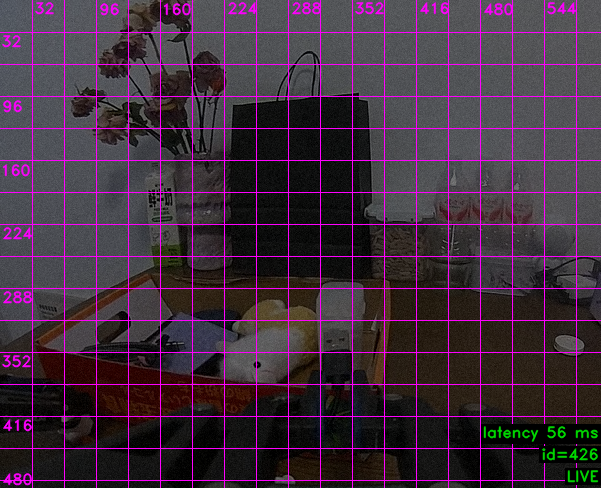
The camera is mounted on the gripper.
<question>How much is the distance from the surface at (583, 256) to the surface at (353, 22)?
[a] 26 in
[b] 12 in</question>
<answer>[a] 26 in</answer>
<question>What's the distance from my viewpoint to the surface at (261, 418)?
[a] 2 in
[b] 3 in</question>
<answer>[b] 3 in</answer>
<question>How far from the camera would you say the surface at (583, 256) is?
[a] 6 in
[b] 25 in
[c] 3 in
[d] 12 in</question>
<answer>[b] 25 in</answer>
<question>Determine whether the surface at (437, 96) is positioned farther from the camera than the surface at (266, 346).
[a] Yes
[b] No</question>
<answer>[a] Yes</answer>
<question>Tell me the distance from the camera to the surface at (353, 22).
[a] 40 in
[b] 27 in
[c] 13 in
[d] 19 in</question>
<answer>[b] 27 in</answer>
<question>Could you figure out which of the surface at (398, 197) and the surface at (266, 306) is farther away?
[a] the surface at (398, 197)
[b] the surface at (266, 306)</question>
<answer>[a] the surface at (398, 197)</answer>
